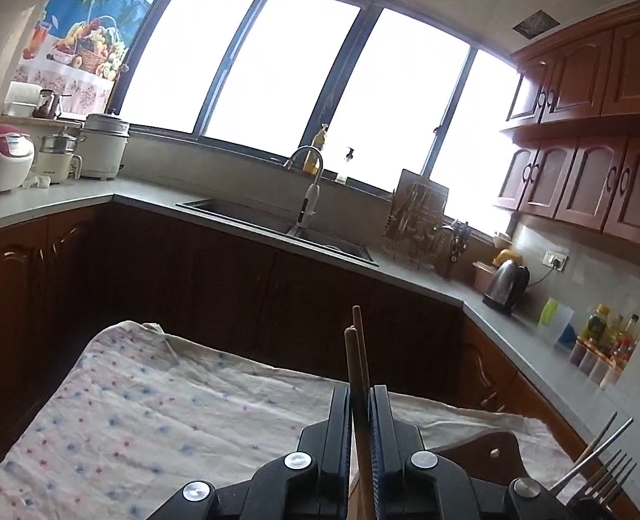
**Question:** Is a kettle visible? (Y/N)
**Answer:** Y

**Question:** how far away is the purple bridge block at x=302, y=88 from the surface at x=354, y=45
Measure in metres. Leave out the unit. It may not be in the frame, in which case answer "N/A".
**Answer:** N/A

